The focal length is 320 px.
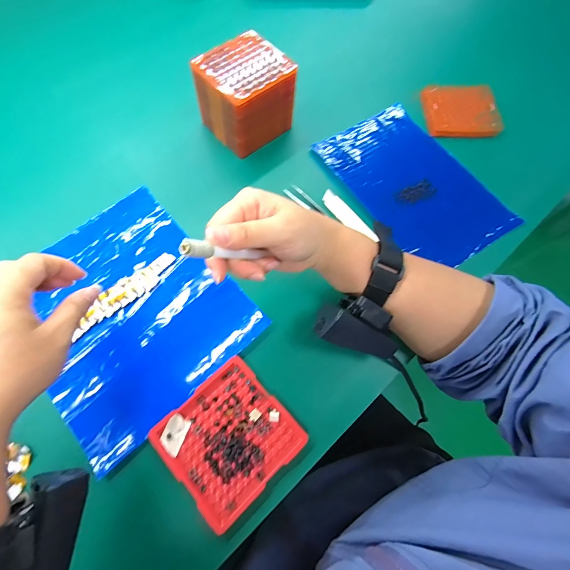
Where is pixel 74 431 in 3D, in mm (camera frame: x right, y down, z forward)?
(-186, 129, 283)

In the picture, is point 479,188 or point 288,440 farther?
point 479,188

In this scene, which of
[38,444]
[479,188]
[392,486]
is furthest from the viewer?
[479,188]

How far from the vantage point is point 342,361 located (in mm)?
321

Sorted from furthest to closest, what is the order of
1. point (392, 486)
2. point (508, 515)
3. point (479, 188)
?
1. point (479, 188)
2. point (392, 486)
3. point (508, 515)

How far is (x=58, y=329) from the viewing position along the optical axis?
21.5cm

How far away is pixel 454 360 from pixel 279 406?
0.512 ft

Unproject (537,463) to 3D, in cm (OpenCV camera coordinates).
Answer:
(17.5, 12.4, 22.2)

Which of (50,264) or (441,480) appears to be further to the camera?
(441,480)

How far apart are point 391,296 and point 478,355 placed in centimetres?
8.4

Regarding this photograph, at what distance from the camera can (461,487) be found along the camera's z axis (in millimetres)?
268

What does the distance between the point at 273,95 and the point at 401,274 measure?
9.62 inches

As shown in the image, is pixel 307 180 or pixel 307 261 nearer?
pixel 307 261

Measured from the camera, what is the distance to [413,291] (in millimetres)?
270

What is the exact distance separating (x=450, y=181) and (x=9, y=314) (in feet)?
1.43

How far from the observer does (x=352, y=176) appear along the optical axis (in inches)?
15.45

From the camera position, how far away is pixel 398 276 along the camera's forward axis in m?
0.27

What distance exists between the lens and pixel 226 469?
0.891 feet

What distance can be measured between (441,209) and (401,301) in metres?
0.18

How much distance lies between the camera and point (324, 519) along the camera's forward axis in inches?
12.59

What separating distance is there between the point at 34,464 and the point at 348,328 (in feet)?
0.96

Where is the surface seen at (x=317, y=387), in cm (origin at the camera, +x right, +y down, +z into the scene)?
(3.2, 9.9, 31.0)

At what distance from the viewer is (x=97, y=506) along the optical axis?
0.26 meters
